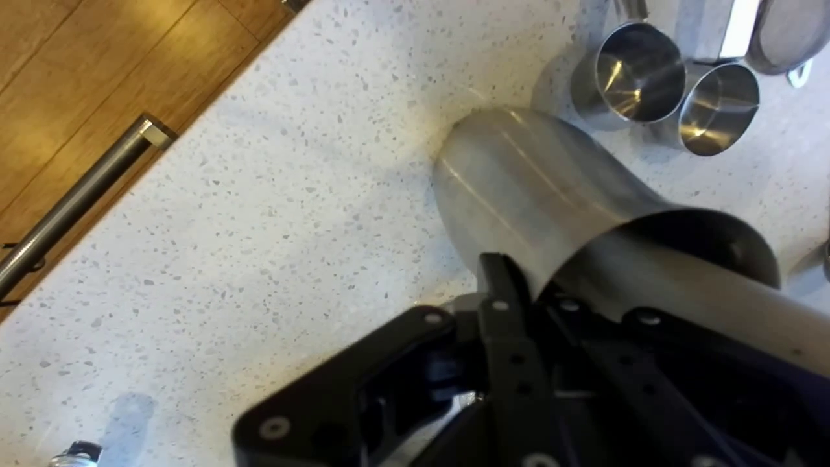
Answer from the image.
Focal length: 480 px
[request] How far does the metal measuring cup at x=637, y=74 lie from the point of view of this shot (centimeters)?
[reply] 26.8 cm
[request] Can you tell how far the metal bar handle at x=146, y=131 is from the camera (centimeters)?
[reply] 29.7 cm
